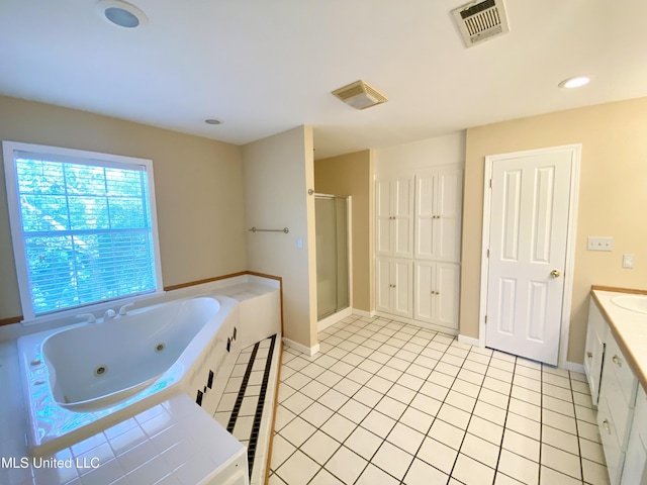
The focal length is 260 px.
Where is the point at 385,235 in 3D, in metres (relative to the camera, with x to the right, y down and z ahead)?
(0.83, -0.09, 3.43)

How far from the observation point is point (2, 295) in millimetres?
1790

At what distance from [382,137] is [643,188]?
2.13 meters

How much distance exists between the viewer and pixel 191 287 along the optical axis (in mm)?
2812

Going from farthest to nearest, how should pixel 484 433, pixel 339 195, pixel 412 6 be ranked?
pixel 339 195
pixel 484 433
pixel 412 6

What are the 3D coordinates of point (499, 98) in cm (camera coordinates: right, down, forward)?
(131, -107, 193)

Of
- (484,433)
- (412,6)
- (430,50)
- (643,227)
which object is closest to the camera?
(412,6)

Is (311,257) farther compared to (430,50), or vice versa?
(311,257)

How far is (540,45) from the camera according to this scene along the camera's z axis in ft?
4.36

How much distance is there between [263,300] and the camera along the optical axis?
278 cm

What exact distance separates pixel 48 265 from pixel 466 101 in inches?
135

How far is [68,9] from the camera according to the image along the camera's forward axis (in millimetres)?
1058

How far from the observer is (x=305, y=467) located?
144 centimetres

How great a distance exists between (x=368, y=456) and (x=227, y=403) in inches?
38.4

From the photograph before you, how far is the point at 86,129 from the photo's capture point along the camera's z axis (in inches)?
82.2

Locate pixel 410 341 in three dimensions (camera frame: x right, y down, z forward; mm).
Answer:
(980, 1105, 2900)

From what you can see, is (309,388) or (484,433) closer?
(484,433)

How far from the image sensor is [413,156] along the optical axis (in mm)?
3094

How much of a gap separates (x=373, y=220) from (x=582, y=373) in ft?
8.09

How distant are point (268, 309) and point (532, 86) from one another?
9.53ft

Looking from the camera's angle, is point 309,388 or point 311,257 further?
point 311,257

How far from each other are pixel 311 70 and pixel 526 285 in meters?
2.58

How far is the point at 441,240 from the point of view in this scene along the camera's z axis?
2986 mm
